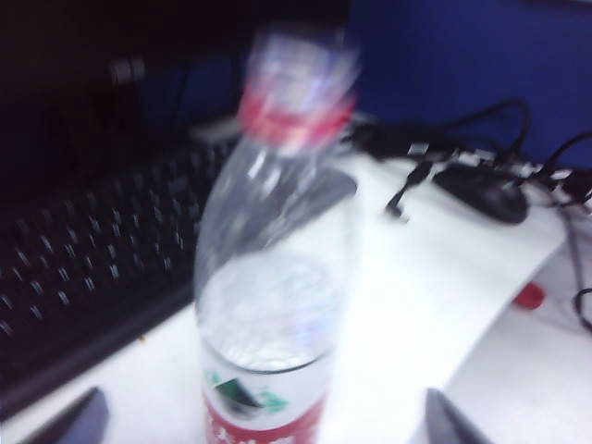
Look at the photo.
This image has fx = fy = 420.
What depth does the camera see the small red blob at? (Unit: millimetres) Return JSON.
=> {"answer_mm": 451}
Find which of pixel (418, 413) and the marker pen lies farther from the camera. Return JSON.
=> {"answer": null}
